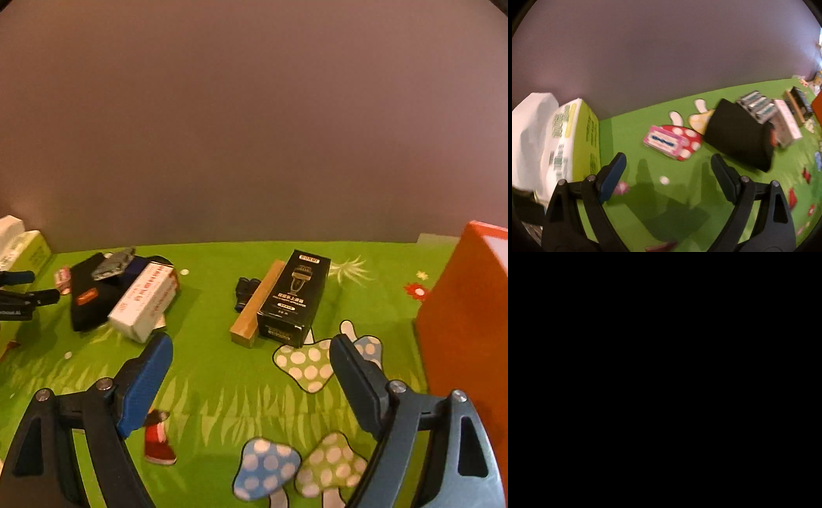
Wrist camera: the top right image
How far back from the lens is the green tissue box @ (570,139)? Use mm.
97 mm
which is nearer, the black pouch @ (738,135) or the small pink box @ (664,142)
the black pouch
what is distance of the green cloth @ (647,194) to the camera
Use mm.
131 mm
